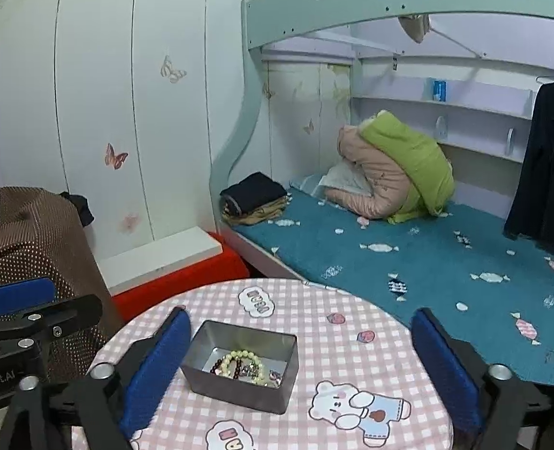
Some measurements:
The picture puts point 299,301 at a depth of twenty-two inches.
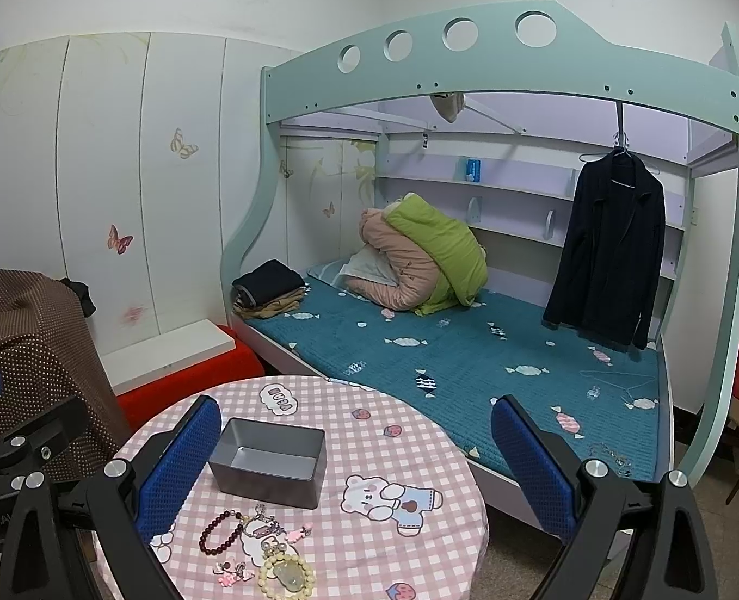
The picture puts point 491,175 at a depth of sixty-eight inches.
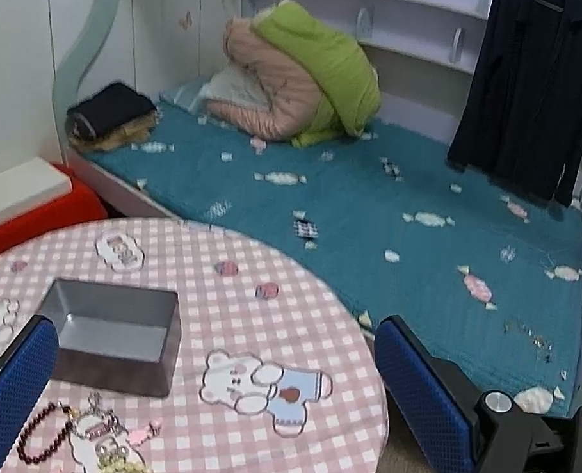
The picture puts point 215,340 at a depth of seventeen inches.
